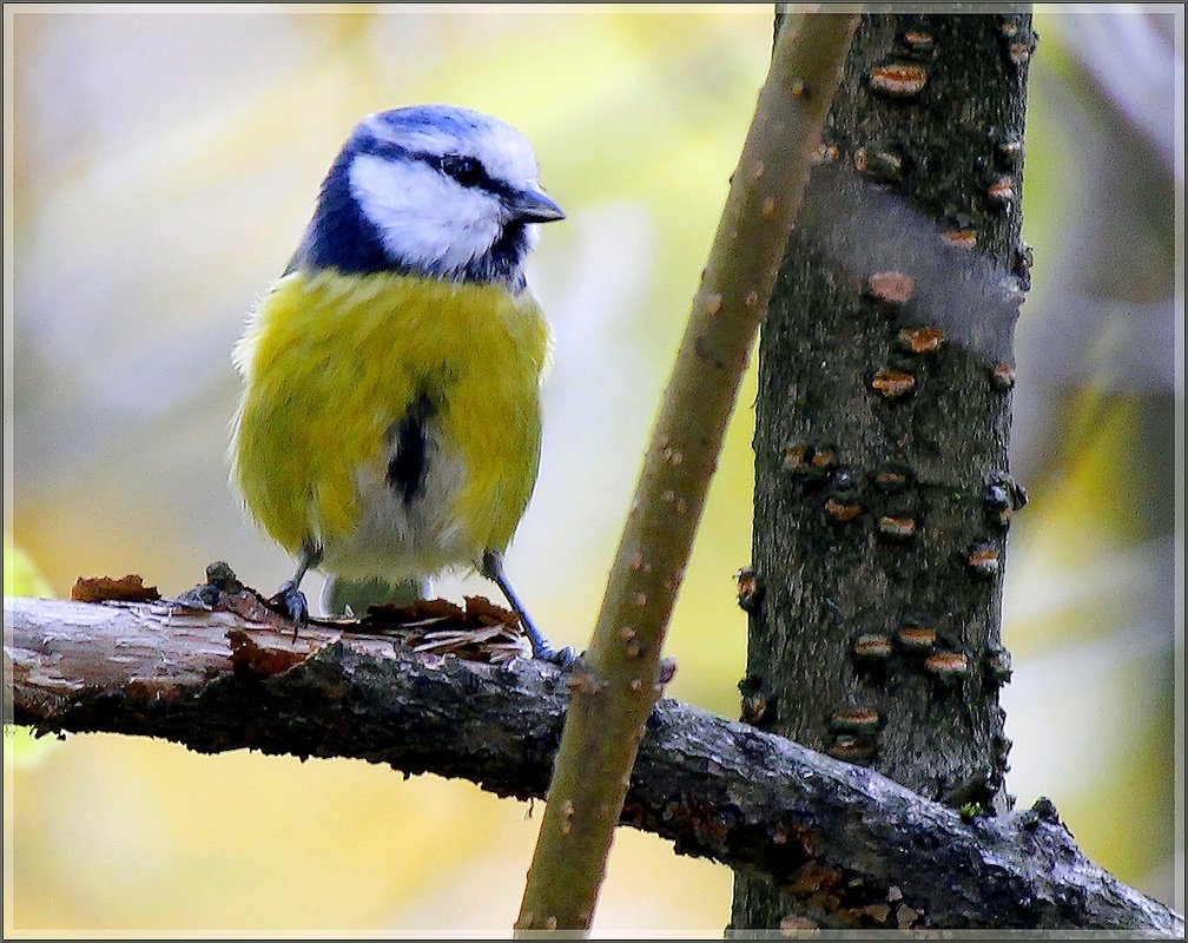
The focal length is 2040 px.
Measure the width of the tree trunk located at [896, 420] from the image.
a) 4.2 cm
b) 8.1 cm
a)

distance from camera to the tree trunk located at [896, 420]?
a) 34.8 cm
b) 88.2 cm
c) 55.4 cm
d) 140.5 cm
a)

